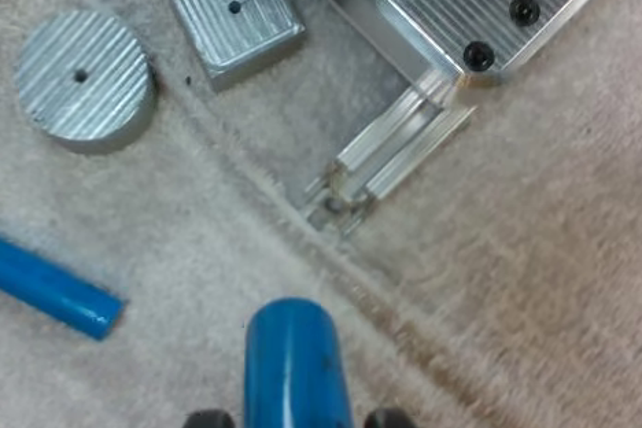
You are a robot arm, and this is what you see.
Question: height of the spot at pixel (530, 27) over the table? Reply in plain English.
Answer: Measured up from the table, the spot at pixel (530, 27) is at 5.7 cm.

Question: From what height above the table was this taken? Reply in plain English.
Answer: The camera is 33.5 cm above the table.

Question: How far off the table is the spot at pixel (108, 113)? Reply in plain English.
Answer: Relative to the table, the height of the spot at pixel (108, 113) is 2.8 cm.

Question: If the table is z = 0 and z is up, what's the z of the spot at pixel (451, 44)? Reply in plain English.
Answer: Relative to the table, the height of the spot at pixel (451, 44) is 5.8 cm.

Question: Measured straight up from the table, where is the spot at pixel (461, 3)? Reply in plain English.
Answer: Relative to the table, the height of the spot at pixel (461, 3) is 5.8 cm.

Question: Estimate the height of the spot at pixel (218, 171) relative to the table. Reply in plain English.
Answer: Measured up from the table, the spot at pixel (218, 171) is at 0.0 cm.

